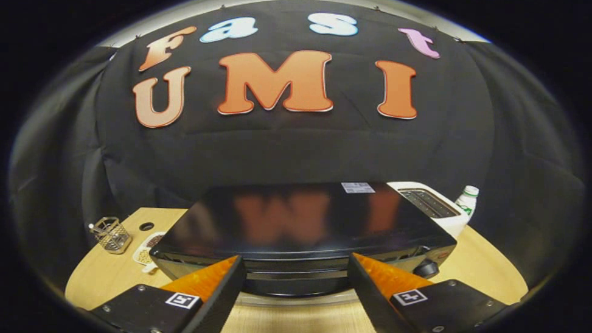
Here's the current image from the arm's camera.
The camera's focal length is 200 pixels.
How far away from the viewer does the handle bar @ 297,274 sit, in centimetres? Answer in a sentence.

Measured from the camera, the handle bar @ 297,274 is 18.1 centimetres away.

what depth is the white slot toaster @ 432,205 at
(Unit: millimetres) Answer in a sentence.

Looking through the camera, the white slot toaster @ 432,205 is about 416 millimetres away.

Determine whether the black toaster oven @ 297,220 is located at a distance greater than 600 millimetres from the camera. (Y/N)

N.

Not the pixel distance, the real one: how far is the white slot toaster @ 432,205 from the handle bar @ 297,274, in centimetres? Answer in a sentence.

The direct distance between the white slot toaster @ 432,205 and the handle bar @ 297,274 works out to 42.3 centimetres.

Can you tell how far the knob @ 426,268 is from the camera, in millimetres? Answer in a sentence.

In camera coordinates, the knob @ 426,268 has a depth of 189 millimetres.

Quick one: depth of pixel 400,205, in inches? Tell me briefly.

Along the camera's viewing axis, pixel 400,205 is 11.6 inches out.

